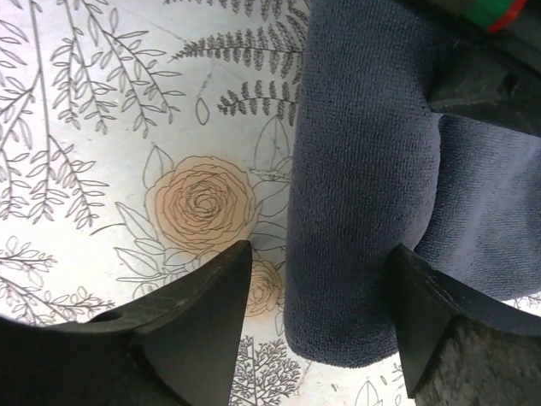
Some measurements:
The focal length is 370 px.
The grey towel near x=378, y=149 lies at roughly 12.4 cm from the camera.
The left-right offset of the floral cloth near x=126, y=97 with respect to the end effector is 6.6 cm left.
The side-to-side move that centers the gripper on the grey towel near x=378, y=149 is 2.0 cm right.
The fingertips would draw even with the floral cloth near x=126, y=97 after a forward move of 2.7 cm.
